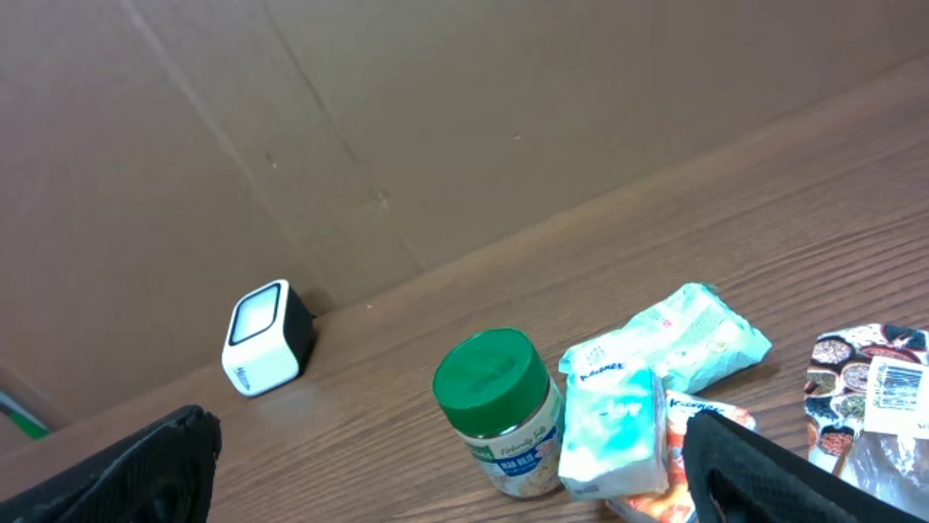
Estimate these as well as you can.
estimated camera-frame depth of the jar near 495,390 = 25 centimetres
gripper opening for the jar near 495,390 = 6 centimetres
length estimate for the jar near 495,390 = 10 centimetres
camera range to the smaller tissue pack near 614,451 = 23 centimetres
